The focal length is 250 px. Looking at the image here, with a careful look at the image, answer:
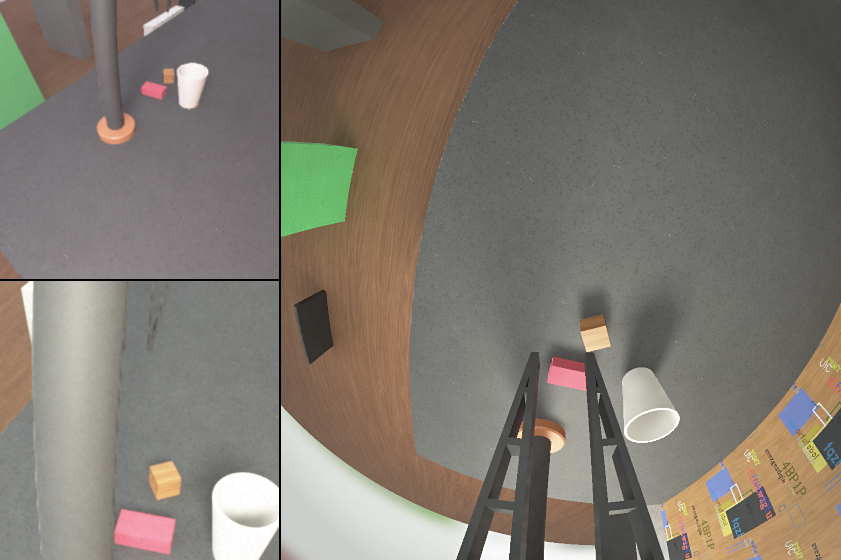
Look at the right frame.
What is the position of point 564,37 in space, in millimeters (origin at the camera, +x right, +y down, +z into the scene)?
(4, -290, 195)

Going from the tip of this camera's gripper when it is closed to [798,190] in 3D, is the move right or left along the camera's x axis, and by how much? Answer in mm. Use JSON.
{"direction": "right", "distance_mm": 354}

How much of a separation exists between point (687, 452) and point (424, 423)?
0.578m

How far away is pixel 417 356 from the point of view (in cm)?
34.7

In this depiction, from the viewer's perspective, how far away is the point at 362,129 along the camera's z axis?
0.783 metres

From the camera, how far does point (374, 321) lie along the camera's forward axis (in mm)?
1116

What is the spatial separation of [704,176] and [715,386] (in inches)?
13.20

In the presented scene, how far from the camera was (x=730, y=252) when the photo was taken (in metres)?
0.270

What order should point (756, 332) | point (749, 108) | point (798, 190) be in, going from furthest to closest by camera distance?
point (756, 332) → point (798, 190) → point (749, 108)

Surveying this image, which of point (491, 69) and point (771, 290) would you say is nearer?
point (491, 69)

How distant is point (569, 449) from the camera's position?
0.402 m

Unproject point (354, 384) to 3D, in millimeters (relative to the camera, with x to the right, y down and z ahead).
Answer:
(-1613, 816, 1338)

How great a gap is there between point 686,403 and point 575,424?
19.6 cm

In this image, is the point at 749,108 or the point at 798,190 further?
the point at 798,190

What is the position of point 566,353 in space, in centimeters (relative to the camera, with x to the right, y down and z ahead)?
(0.7, 10.0, 32.6)

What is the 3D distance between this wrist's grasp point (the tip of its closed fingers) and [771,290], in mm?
354

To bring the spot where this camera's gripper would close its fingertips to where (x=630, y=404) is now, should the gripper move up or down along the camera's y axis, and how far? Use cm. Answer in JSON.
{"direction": "down", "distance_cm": 10.8}

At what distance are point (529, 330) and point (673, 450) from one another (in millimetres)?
419

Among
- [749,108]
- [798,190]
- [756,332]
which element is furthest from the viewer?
[756,332]

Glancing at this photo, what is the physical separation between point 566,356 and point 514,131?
29.1 cm

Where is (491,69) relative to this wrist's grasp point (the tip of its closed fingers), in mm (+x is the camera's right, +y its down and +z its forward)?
(-84, -296, 78)

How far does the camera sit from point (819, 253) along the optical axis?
0.840ft

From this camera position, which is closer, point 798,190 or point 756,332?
point 798,190

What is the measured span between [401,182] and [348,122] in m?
0.580

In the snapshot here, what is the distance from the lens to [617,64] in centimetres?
20.6

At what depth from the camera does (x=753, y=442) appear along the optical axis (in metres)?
0.375

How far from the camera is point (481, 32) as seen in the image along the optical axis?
0.644 m
